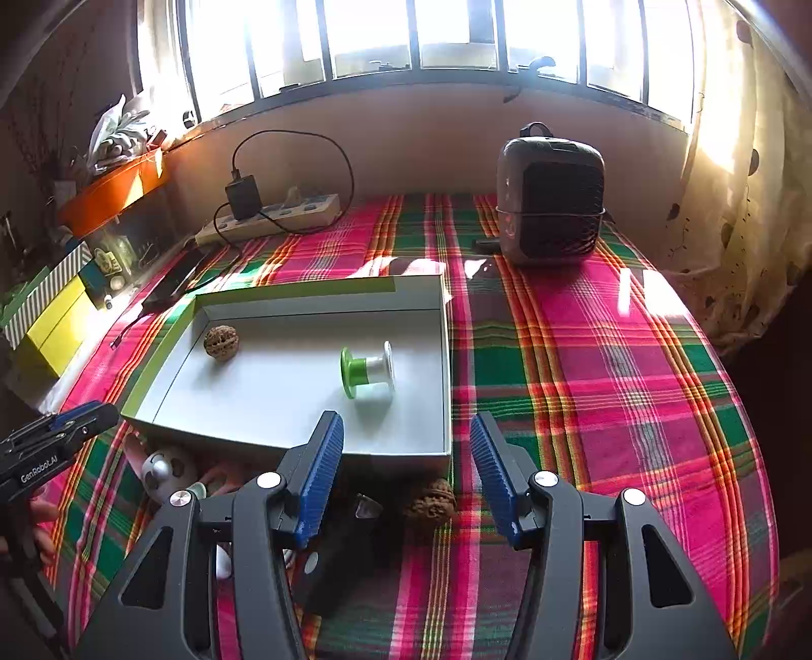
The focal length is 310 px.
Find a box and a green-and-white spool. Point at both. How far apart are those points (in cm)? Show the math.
Box: pixel (252, 406), depth: about 20.6 cm
Green-and-white spool: pixel (356, 369), depth: about 18.7 cm
Difference in the image plane: about 8.7 cm
Depth difference = 20.6 - 18.7 = 1.9 cm
Total distance = sqrt(difference in the image plane^2 + depth difference^2) = sqrt(8.7^2 + 1.9^2) = 8.9 cm
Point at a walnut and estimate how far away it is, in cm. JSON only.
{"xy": [221, 342], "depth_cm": 22.7}
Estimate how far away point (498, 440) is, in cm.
9.3
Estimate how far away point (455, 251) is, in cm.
33.8
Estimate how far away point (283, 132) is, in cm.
42.2
